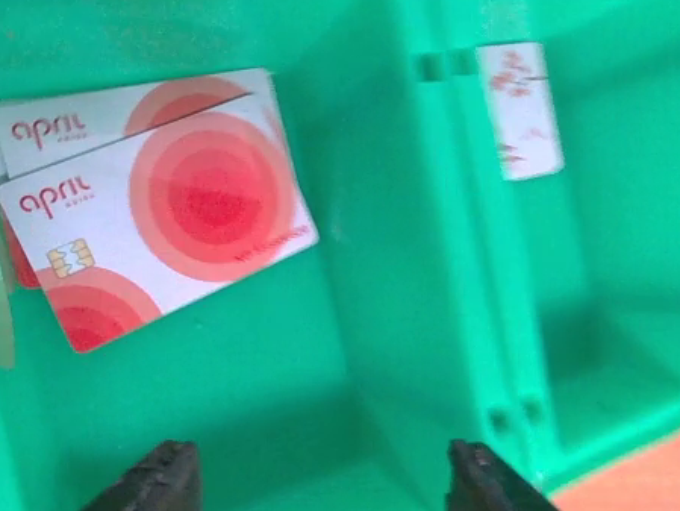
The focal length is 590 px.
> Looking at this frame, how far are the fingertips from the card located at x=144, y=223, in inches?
About 4.5 inches.
